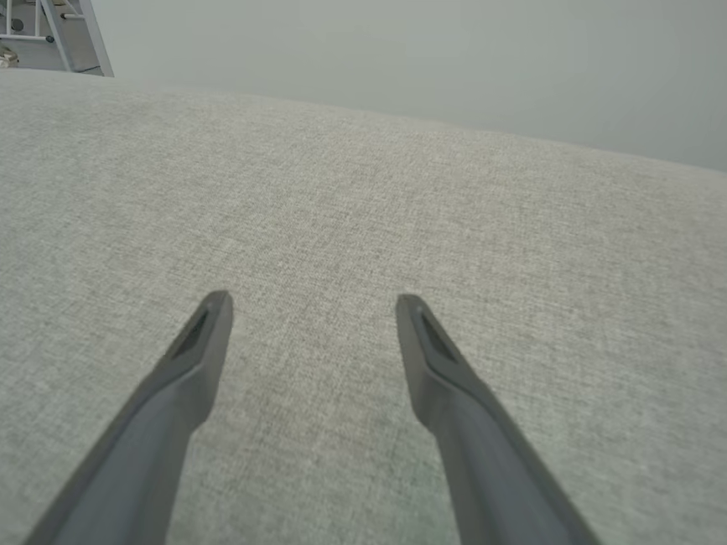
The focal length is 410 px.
(1) What is the Euclidean distance between the point at (412,66) and the pale wall at (475,49) in mm? No need to be exact.
Solution: ~67 mm
(2) What is the Euclidean distance between the point at (422,226) and the point at (109,174) in mm? No need to be exact.
Solution: ~158 mm
(3) What is the Euclidean distance between the point at (179,405) and the point at (390,66) in mm? No need to be exact.
Solution: ~491 mm
(4) What is the Euclidean distance between the point at (349,252) and the point at (658,480) in mm? No need to be exact.
Solution: ~110 mm
(5) the depth at the pale wall at (475,49) in mm? No need to be exact.
Solution: About 445 mm.
(6) Which is further into the scene, the point at (412,66) or the point at (422,226)?
Solution: The point at (412,66) sits farther back.
(7) Does the point at (658,480) appear closer to the camera than the point at (179,405) in this picture? Return a boolean.
Solution: false
